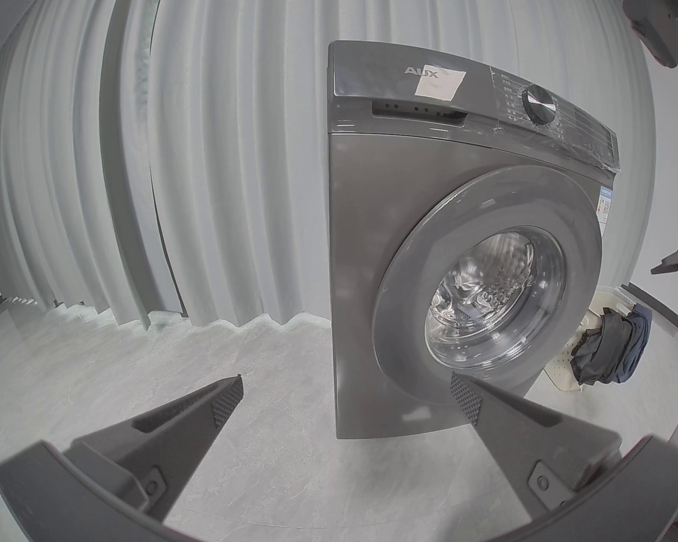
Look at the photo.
depth from camera for pixel <290, 180>
In inches, please. No need to be exact.
30 inches
Find the distance between pixel <311, 223> and the camera. In inches, please. No need to be exact.
32 inches
closer one? pixel <521, 229> / pixel <528, 368>
pixel <521, 229>
Compute the depth of pixel <221, 176> in camera coordinates. In inches, please. No need to be exact.
29 inches
